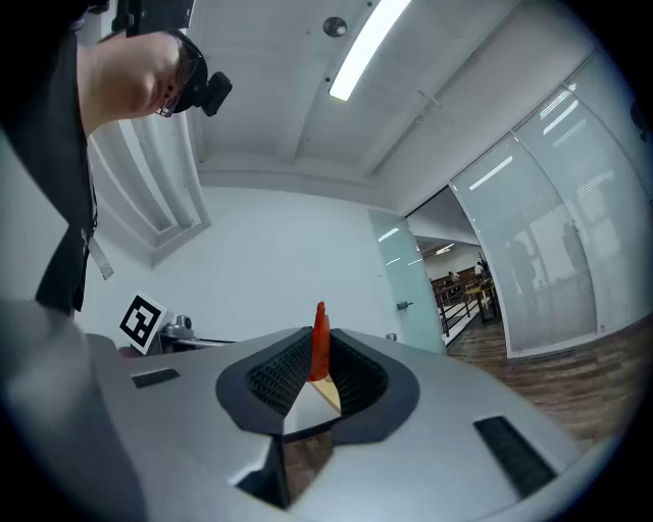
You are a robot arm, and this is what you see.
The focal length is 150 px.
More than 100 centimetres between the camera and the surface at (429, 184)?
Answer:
Yes
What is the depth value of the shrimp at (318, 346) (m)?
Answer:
0.096 metres
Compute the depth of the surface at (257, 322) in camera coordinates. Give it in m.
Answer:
1.120 metres
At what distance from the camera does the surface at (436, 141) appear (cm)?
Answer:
166.9 centimetres
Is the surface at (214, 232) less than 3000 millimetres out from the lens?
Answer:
Yes
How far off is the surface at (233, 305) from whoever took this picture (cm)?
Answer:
109.5 centimetres
